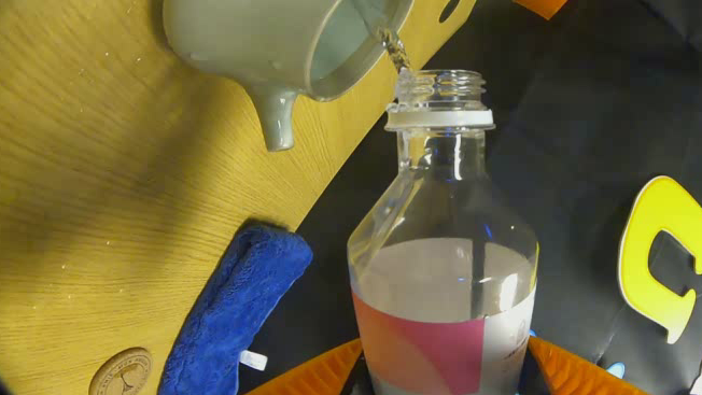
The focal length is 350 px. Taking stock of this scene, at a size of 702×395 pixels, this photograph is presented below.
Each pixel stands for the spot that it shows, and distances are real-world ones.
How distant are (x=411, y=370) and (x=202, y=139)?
0.181 metres

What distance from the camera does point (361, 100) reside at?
39.8 centimetres

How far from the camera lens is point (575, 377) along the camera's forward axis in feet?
0.256

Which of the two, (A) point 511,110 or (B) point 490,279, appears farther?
(A) point 511,110

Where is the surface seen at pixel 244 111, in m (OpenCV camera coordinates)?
(-0.074, -0.063, 0.215)

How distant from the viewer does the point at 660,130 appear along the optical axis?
1.355 ft

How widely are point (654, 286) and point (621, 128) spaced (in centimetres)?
32.2

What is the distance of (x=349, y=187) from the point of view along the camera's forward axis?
0.485 m

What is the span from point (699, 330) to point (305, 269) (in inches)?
31.10

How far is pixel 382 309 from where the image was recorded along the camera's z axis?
0.084m

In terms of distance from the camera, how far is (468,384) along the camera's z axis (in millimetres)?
81

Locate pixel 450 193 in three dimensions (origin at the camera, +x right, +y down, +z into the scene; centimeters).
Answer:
(2.5, -0.1, 8.5)

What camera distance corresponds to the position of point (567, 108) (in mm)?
463

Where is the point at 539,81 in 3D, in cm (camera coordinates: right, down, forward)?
(30.1, -22.2, 46.8)

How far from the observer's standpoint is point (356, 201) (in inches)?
18.82

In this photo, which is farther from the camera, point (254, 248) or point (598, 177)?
point (598, 177)

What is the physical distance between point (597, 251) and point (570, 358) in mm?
448

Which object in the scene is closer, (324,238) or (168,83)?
(168,83)

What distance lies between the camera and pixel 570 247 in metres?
0.427

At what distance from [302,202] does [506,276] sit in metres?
0.380

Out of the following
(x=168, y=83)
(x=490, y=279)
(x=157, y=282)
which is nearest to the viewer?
(x=490, y=279)

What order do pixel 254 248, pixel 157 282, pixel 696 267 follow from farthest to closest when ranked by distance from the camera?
pixel 696 267 > pixel 254 248 > pixel 157 282

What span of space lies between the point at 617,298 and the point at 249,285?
541 millimetres
